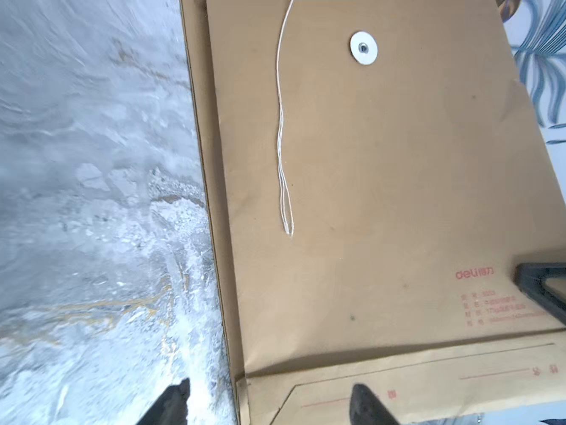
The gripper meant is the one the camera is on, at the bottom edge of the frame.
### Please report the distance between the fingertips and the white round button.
Estimated at 0.248 m.

